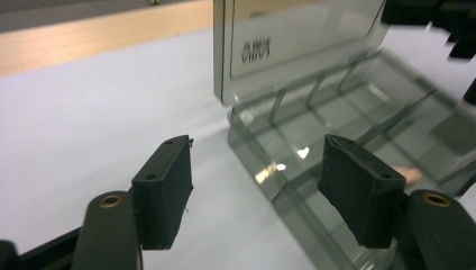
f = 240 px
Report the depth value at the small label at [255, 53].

Depth: 0.17 meters.

